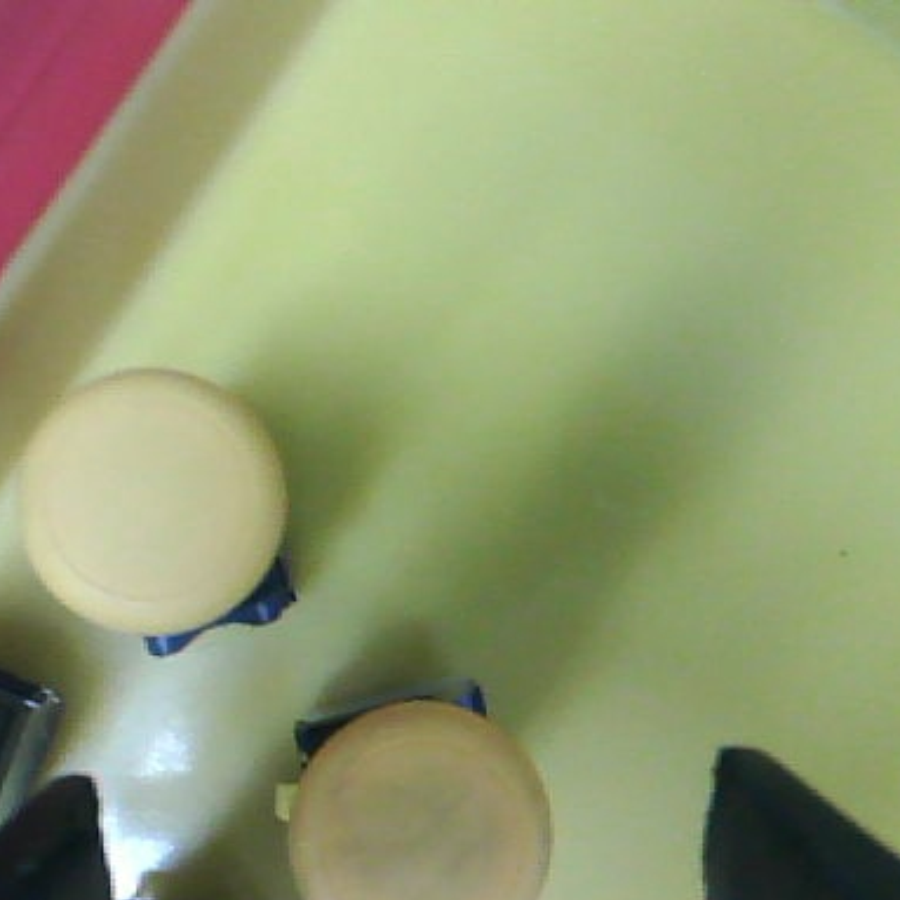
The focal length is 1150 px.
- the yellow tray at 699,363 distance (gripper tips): 165 millimetres
